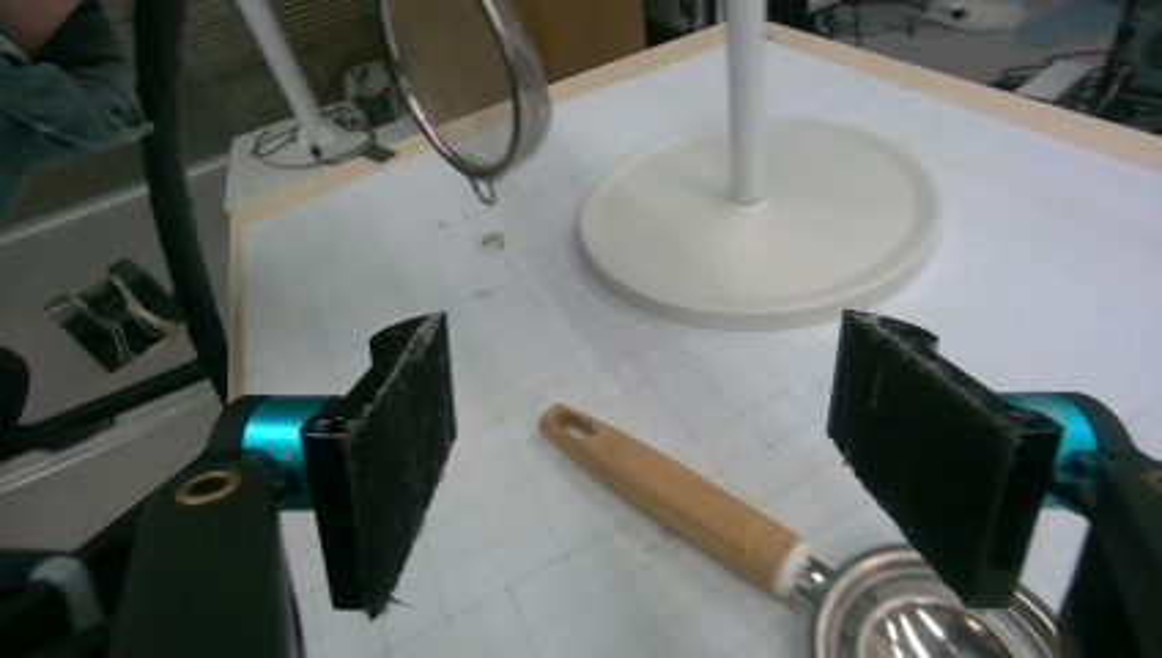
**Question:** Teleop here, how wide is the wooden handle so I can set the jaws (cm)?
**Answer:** 2.1 cm

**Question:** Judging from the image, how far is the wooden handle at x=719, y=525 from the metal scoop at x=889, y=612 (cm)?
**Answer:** 5.6 cm

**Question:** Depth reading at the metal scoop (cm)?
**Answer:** 18.1 cm

